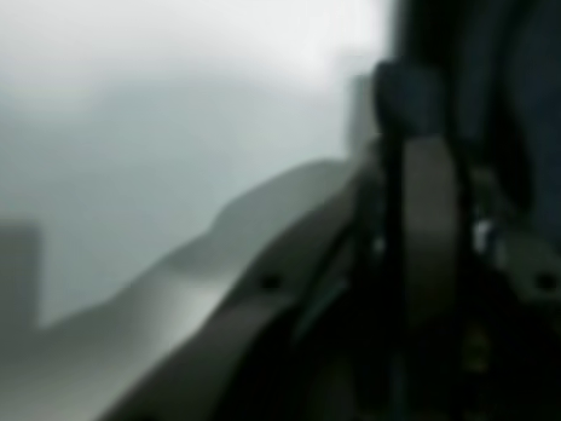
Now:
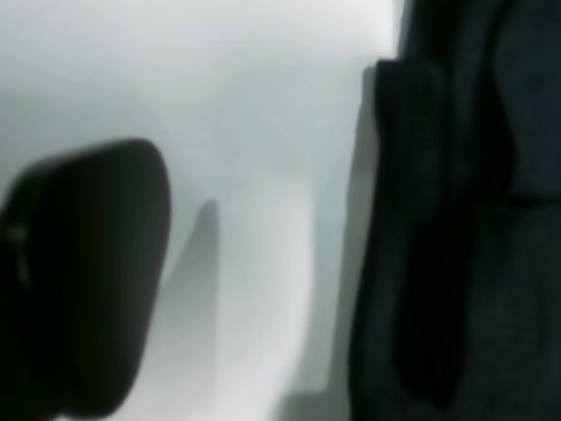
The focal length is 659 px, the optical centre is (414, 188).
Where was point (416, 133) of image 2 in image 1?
moved
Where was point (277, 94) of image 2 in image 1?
[130, 117]
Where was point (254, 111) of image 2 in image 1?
[102, 140]
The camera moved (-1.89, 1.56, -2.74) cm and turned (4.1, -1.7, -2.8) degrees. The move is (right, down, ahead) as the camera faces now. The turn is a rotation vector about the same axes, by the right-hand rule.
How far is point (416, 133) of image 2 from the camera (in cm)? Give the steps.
Same point in image 1: it moved, so can't triangulate
Depth ≈ 13.7 cm
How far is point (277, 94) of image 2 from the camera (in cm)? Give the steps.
Same point in image 1: (130, 117)
Lens distortion: small
With the camera's turn undone = (130, 117) rotated by (-4.1, 1.7, 2.8) degrees = (157, 152)
Disparity in x = 157 - 277 = -120 px
Pixels from centre = 157 - 414 = -257 px
Depth = (focal length × move right - pixels from centre × move ahead) / disparity = (659 × (-1.89) - (-257) × (-2.74)) / (-120) = (-1245.51 - 704.18) / (-120) = -1949.69 / (-120) = 16.2 cm
